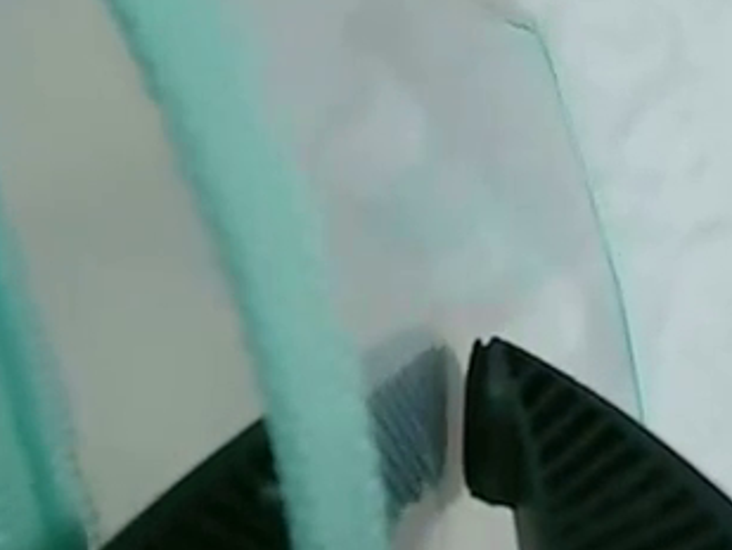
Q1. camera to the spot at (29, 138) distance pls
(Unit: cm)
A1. 29.7 cm

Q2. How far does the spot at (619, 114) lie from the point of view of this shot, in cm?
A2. 28.1 cm

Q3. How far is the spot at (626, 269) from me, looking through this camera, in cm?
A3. 28.4 cm

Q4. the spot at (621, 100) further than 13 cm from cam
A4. yes

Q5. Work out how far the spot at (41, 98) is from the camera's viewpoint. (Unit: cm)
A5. 29.5 cm

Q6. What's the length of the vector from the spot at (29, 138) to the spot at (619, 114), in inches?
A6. 6.2 in

